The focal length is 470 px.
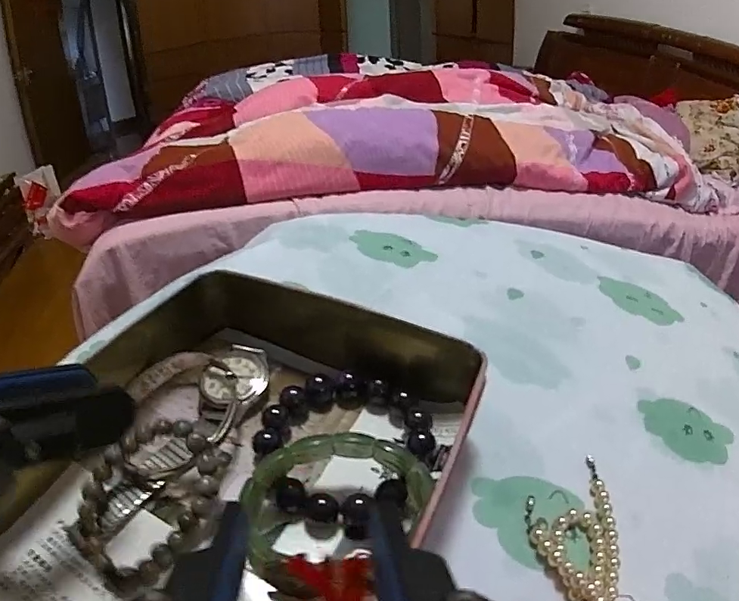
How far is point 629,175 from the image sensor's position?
1035mm

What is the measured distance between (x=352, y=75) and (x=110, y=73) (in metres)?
4.092

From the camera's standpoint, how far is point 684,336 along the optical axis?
275mm

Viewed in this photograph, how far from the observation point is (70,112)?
309.0 cm

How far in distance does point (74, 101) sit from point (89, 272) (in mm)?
3557

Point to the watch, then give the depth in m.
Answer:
[236,371], 0.216 m

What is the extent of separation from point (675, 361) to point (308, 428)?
0.774 ft

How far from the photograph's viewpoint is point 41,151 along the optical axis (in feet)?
8.584

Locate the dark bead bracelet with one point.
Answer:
[349,397]

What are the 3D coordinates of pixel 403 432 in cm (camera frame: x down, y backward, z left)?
(5.9, -20.2, -1.6)

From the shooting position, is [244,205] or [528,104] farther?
[528,104]

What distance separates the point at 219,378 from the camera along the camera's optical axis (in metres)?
0.214

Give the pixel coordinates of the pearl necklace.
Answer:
(584, 549)

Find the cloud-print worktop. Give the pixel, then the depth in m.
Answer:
(659, 367), 0.249 m

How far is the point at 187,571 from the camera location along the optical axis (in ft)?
0.247

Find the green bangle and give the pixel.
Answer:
(334, 465)

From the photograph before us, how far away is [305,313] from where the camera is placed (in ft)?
0.734

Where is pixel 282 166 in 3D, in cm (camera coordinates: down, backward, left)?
(-25.1, -82.4, 15.2)

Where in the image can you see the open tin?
(243, 288)

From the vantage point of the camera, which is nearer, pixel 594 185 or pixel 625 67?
pixel 594 185

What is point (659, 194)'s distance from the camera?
104.1 centimetres

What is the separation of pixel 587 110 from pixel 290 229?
1.421m

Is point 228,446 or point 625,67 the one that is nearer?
point 228,446
